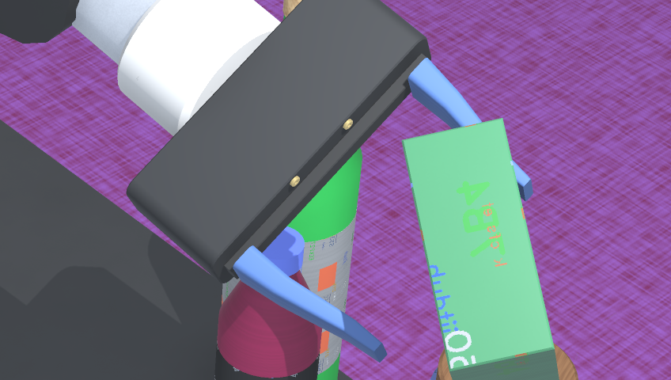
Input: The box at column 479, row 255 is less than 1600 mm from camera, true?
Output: yes
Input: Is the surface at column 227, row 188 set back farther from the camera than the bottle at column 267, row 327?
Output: no
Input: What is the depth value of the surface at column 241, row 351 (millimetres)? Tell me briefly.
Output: 1191 mm from the camera.
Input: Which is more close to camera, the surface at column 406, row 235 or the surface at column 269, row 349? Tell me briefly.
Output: Should be the surface at column 269, row 349.
